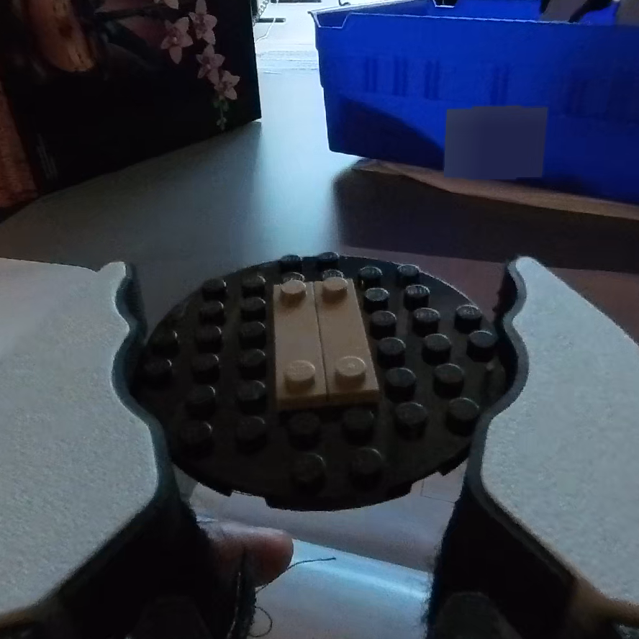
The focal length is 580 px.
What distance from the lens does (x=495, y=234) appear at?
1.176ft

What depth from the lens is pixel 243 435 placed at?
90 millimetres

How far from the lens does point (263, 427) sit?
0.298 feet

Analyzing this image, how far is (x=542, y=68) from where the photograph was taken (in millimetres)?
343

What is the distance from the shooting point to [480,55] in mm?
357

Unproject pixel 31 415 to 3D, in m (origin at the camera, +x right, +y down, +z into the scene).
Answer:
(-0.042, 0.014, 0.085)

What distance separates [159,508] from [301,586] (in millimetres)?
119

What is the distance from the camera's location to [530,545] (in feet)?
0.219

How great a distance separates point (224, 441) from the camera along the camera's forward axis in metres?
0.091

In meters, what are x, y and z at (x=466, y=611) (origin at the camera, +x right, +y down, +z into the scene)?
(0.015, 0.030, 0.060)

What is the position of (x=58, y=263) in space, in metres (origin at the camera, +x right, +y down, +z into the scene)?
(-0.156, -0.034, 0.345)

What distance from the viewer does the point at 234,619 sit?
0.532 ft

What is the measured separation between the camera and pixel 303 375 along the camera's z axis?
9.6 centimetres
